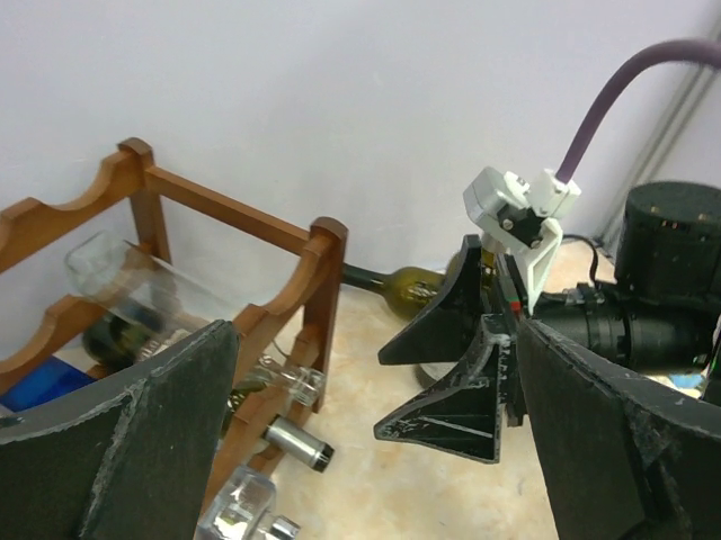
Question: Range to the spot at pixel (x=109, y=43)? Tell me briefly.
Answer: The camera sees the spot at pixel (x=109, y=43) at a depth of 41.9 centimetres.

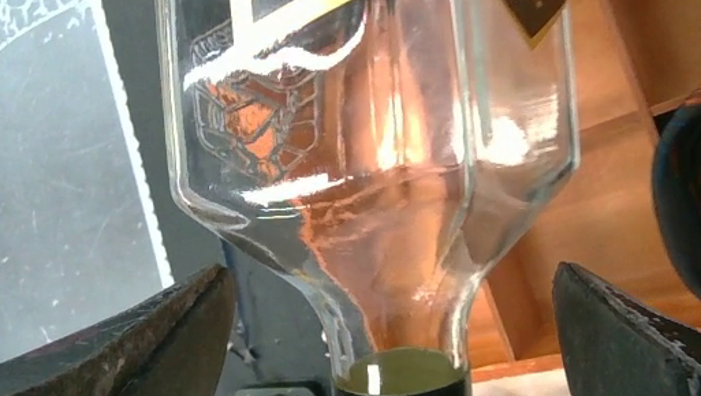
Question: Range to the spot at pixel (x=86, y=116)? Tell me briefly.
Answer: The camera sees the spot at pixel (x=86, y=116) at a depth of 44.0 centimetres.

